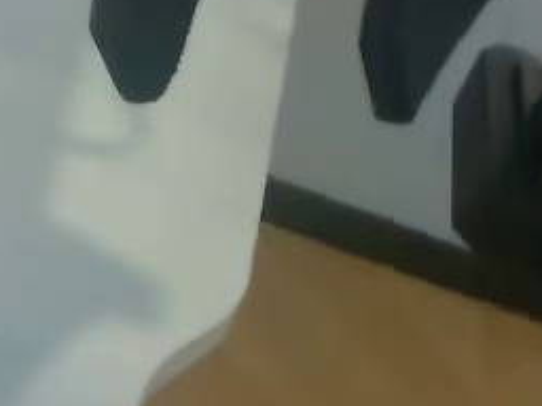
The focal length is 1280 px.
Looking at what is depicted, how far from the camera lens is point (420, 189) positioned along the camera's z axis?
1.63 metres

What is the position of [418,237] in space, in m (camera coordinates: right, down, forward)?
(0.194, 0.046, 1.700)

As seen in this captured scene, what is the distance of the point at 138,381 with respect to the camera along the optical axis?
33.8 cm

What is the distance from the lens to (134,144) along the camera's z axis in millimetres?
401

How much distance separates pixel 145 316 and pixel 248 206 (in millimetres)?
64

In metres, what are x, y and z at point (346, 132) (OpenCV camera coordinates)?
(0.091, -0.085, 1.558)

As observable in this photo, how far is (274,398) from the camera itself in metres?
1.50

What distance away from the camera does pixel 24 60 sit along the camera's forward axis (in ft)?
1.33

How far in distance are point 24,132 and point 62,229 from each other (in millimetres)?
37

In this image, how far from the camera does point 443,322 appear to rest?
1666 mm

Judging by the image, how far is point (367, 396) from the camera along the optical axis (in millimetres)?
1551

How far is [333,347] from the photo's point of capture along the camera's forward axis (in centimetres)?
157.9

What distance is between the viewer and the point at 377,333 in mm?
1616

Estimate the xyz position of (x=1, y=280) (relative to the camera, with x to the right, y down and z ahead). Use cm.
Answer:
(-7.2, 2.1, 34.1)
